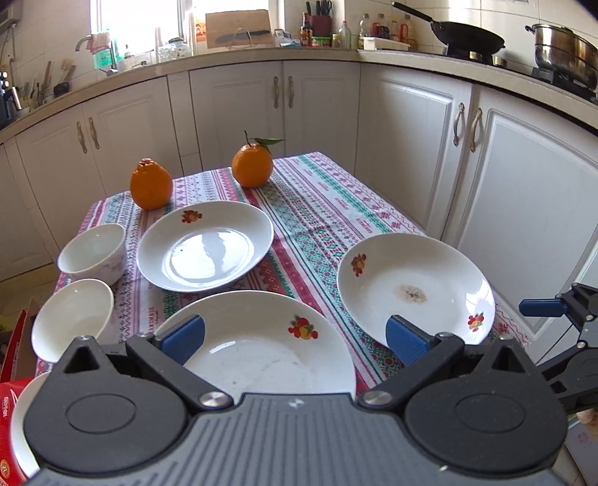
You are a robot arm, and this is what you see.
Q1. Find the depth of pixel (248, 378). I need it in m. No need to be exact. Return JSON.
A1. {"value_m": 0.22}

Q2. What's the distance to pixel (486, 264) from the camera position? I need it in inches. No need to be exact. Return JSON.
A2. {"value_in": 30}

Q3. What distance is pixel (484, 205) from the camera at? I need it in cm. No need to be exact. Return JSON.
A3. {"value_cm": 72}

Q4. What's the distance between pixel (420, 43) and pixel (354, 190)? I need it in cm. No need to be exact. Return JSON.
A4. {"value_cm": 138}

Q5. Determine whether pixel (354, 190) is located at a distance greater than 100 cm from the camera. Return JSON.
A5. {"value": false}

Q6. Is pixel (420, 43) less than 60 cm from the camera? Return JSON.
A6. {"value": false}

